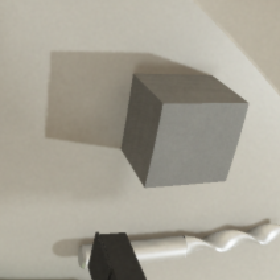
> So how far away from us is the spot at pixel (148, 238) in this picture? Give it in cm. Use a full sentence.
The spot at pixel (148, 238) is at a depth of 22.6 centimeters.
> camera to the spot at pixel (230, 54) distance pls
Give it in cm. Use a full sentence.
The camera sees the spot at pixel (230, 54) at a depth of 18.8 centimeters.
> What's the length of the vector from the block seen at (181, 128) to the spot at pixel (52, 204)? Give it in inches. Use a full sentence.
The vector from the block seen at (181, 128) to the spot at pixel (52, 204) has a length of 2.9 inches.
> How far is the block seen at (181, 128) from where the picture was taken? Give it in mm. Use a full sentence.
The camera sees the block seen at (181, 128) at a depth of 158 millimeters.
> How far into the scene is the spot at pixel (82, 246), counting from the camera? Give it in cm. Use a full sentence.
The camera is separated from the spot at pixel (82, 246) by 20.6 centimeters.
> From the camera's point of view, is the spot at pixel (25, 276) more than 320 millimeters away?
nope
